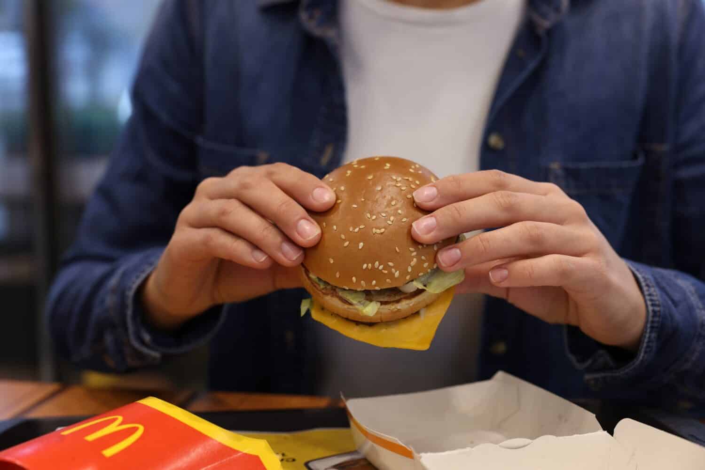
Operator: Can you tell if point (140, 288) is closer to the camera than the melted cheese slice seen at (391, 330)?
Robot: no
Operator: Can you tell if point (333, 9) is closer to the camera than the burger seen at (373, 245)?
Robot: no
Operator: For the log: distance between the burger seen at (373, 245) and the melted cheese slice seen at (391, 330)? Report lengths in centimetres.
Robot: ~6.0 centimetres
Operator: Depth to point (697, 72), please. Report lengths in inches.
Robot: Looks like 31.4 inches.
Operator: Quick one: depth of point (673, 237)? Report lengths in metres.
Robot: Its depth is about 0.830 metres.
